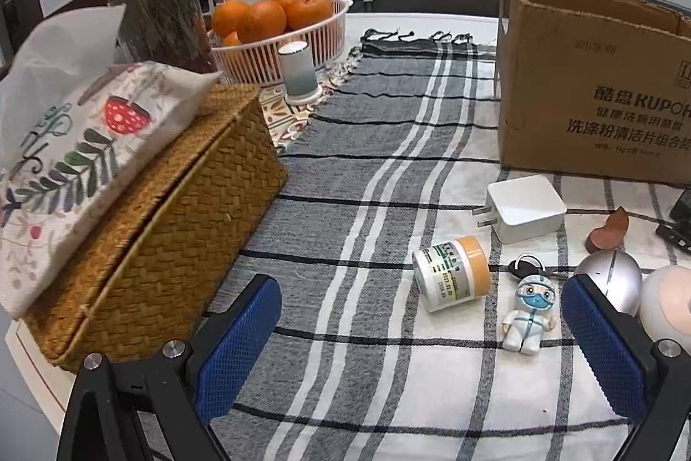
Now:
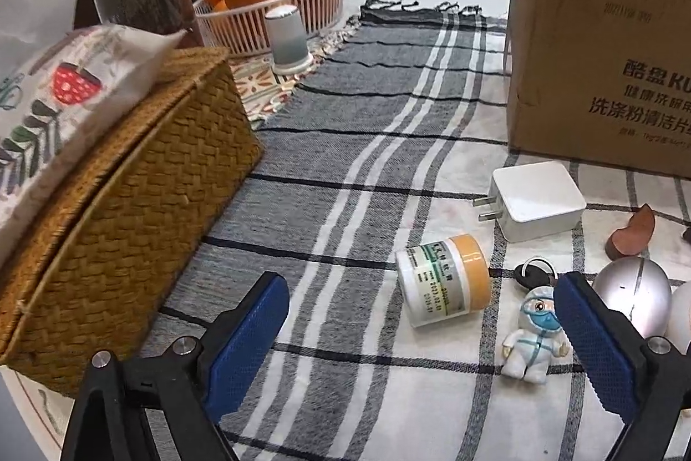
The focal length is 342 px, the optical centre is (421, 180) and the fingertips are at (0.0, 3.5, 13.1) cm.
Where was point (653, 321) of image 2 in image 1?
[627, 302]
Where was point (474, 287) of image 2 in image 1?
[477, 278]
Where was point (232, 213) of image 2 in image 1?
[264, 229]
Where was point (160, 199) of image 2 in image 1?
[207, 217]
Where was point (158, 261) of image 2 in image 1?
[205, 271]
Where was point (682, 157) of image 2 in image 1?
[654, 164]
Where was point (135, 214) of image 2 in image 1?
[187, 230]
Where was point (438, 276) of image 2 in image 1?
[448, 268]
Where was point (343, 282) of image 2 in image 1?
[368, 281]
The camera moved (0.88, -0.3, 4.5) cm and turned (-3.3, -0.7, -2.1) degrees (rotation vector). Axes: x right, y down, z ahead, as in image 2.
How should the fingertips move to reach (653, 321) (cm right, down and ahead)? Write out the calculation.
Same point in image 1: (627, 302)
Lens distortion: too large to triangulate
Estimated depth ≈ 13.7 cm
Right of the camera ≈ 12.2 cm
Down from the camera ≈ 7.4 cm
From the fingertips = (right, down, depth) − fingertips = (12.2, 7.4, 13.7) − (0.0, 3.5, 13.1) = (12.2, 3.9, 0.6) cm
Between the fingers? no
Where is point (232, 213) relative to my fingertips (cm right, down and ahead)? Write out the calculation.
Same point in image 1: (264, 229)
Lens distortion: too large to triangulate
Estimated depth ≈ 21.8 cm
Right of the camera ≈ -13.6 cm
Down from the camera ≈ 2.4 cm
From the fingertips = (right, down, depth) − fingertips = (-13.6, 2.4, 21.8) − (0.0, 3.5, 13.1) = (-13.6, -1.1, 8.7) cm
Between the fingers? no
